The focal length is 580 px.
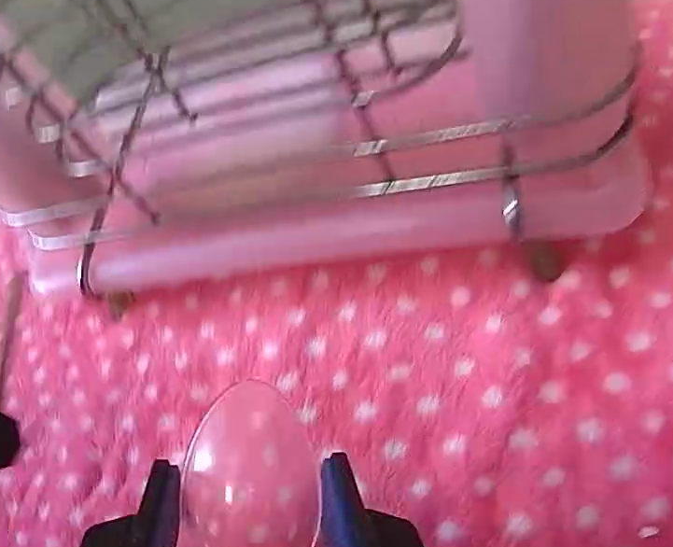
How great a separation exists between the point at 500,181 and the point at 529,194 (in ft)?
0.034

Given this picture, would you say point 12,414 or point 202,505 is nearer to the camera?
point 202,505

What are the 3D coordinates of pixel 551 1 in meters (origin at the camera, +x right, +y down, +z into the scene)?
(0.056, -0.069, 0.128)

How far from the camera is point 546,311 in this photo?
0.190 metres

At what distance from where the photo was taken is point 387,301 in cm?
21.3

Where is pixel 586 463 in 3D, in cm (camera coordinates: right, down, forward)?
(7.7, 5.5, 15.5)

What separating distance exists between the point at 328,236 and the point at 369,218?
0.052ft

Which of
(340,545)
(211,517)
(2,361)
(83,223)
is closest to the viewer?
(340,545)

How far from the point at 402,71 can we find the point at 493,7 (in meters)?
0.087

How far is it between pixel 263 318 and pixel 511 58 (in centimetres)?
13.6

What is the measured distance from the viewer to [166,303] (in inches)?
9.80

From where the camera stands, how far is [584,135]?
163 mm

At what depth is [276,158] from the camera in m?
0.217

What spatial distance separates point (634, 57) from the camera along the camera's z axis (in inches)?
5.85

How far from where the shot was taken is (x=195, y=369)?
22.4cm

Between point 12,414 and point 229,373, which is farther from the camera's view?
point 12,414

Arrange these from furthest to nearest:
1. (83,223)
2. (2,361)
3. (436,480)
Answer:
(2,361) > (83,223) > (436,480)

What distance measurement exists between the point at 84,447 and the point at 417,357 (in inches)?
5.59

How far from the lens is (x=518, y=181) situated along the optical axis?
0.575 ft

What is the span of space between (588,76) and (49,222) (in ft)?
0.710

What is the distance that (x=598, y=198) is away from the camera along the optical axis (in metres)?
0.169

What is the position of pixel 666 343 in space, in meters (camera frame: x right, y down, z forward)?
(0.111, 0.020, 0.167)

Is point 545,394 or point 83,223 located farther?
point 83,223
